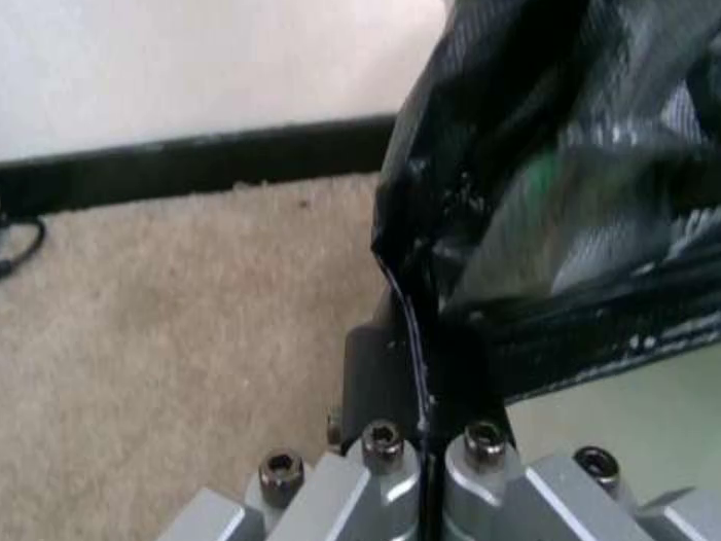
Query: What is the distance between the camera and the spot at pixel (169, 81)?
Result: 48.7 cm
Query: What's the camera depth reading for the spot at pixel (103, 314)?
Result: 46.0 cm
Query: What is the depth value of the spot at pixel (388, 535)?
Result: 10.0 cm
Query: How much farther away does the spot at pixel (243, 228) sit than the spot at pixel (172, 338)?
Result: 7.1 cm
